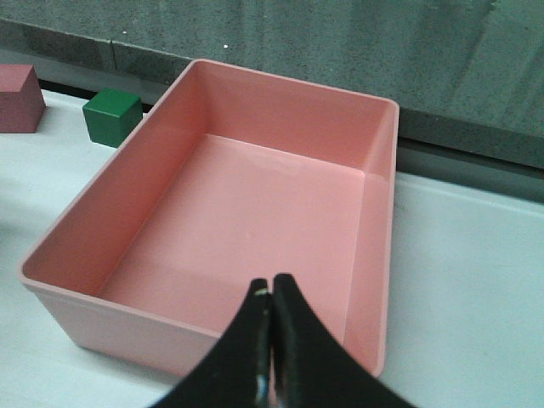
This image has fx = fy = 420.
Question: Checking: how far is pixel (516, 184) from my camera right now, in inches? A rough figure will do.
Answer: 21 in

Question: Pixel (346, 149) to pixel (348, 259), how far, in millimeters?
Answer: 153 mm

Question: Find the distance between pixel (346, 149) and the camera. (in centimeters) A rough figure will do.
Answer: 52 cm

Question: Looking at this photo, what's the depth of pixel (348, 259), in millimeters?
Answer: 430 mm

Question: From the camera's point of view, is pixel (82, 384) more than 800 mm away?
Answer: no

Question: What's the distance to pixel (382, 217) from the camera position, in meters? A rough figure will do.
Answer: 0.37 m

